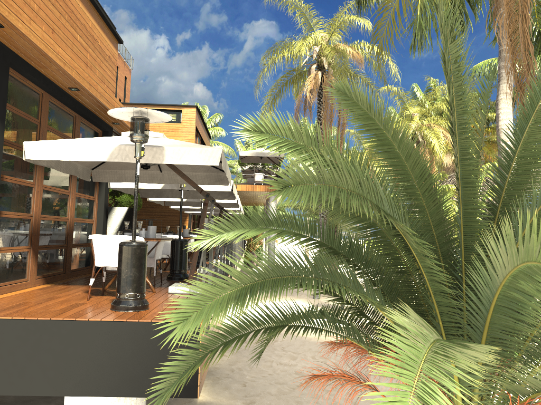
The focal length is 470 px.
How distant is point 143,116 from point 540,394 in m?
4.57

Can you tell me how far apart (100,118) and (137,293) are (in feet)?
16.6

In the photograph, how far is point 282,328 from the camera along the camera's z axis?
3729 millimetres

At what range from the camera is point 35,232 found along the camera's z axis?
6.68m

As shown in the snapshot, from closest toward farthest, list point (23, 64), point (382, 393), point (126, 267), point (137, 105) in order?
point (382, 393) → point (126, 267) → point (23, 64) → point (137, 105)

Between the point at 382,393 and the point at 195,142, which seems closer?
the point at 382,393

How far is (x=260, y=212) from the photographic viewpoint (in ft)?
15.4

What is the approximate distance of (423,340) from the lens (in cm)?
267

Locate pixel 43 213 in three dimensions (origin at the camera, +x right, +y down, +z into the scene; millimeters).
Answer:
(-3384, 294, 6970)

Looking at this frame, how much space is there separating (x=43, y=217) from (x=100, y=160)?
2049mm

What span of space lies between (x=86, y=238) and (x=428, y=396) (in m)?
7.84

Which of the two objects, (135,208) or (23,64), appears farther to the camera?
(23,64)

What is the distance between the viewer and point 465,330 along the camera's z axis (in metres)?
3.69

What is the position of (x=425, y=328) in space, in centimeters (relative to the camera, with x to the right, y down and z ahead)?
(94, 82, 284)

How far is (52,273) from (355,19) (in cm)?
1617

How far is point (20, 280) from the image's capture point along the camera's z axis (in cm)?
634

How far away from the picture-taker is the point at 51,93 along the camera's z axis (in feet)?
22.7

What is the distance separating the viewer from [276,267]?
11.3ft

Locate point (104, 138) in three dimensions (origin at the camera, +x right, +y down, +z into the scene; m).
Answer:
(-2.22, -0.74, 6.26)

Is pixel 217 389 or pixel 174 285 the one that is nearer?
pixel 174 285

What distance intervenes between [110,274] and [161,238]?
10.5ft

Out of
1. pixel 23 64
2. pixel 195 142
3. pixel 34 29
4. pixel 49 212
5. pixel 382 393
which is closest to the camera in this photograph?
pixel 382 393

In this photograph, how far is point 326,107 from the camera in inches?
750
